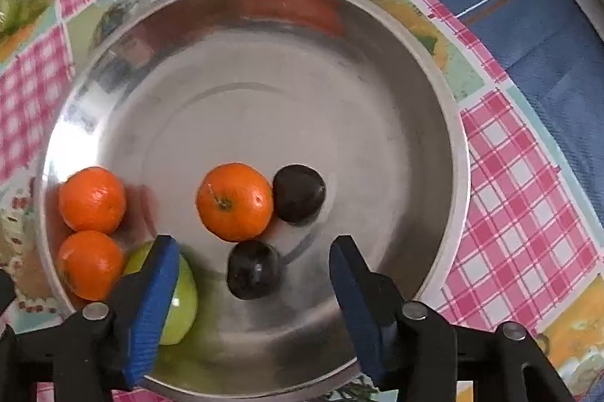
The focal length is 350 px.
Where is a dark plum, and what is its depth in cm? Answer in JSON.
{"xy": [254, 268], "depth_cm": 14.7}
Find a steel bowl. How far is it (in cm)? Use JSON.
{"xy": [270, 73], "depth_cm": 20.3}
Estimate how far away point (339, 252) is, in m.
0.103
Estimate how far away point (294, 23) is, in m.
0.197
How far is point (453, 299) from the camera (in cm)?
13.9
